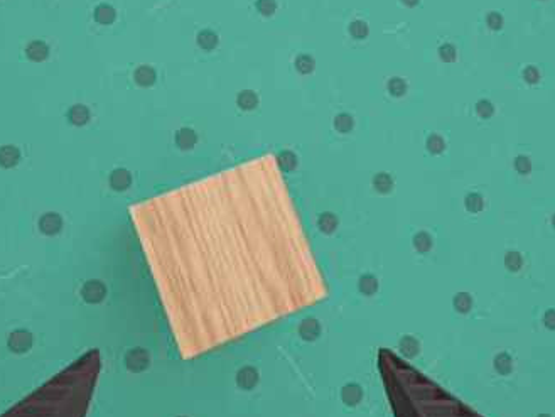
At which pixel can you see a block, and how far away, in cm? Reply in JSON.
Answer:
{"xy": [226, 254], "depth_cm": 16.3}

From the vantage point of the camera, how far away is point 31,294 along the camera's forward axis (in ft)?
0.644

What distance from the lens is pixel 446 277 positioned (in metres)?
0.243

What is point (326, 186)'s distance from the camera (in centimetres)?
22.8

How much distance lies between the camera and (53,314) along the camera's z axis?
19.9 centimetres

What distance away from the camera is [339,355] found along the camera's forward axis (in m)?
0.230

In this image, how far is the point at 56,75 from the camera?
0.646ft

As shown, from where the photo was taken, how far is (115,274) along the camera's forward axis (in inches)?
8.06

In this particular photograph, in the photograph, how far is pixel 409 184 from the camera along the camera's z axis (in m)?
0.239
